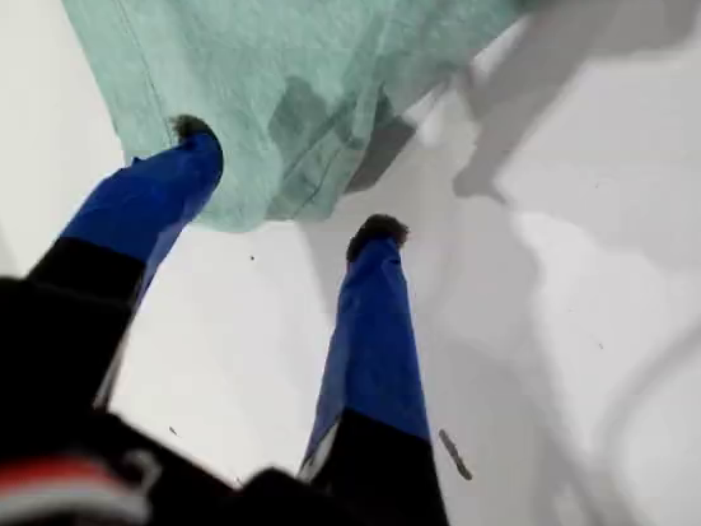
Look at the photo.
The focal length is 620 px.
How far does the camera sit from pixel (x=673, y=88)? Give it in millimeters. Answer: Somewhere near 142 mm.
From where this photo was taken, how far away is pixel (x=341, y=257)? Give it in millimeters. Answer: Close to 197 mm.
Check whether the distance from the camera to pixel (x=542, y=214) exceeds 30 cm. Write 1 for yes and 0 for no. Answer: 0
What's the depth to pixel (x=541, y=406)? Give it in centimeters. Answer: Estimated at 17.9 cm.
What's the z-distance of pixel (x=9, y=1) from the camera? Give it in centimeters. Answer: Looks like 23.7 cm.
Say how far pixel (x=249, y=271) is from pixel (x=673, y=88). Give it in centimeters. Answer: Around 13.8 cm.
